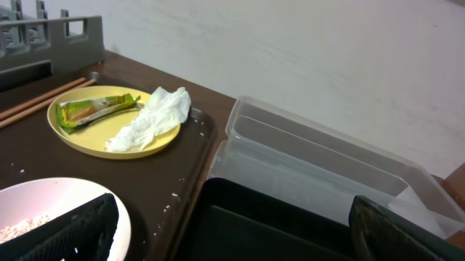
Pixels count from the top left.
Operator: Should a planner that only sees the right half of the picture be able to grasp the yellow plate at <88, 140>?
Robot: No.
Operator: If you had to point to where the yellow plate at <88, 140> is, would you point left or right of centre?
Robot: Left.
